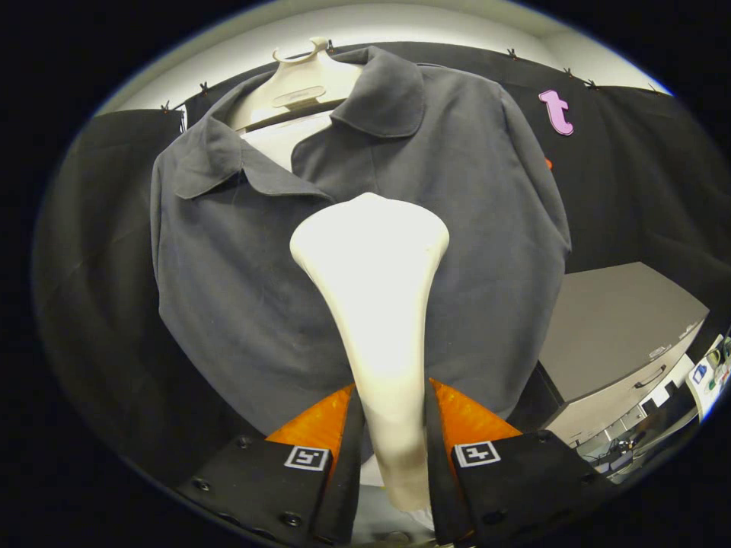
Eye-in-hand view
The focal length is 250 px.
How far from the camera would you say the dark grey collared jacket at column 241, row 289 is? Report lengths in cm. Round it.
Roughly 22 centimeters.
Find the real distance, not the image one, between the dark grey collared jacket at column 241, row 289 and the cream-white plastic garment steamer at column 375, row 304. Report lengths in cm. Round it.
Roughly 16 centimeters.
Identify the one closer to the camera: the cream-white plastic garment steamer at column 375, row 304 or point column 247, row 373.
The cream-white plastic garment steamer at column 375, row 304.
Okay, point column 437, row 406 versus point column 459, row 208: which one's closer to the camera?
Point column 437, row 406.
